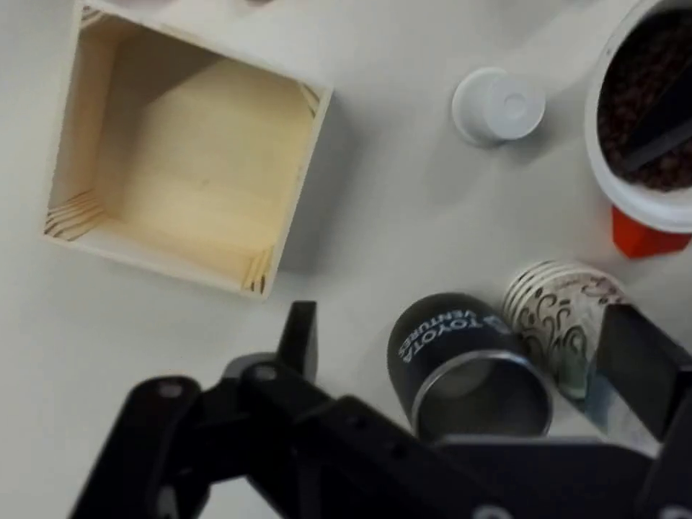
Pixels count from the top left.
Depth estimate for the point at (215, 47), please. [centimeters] 27.4
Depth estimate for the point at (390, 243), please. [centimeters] 37.4
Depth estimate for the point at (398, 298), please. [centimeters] 38.8
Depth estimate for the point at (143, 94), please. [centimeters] 33.4
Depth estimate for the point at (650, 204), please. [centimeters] 33.8
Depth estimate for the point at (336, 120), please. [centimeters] 34.7
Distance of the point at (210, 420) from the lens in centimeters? 11.0
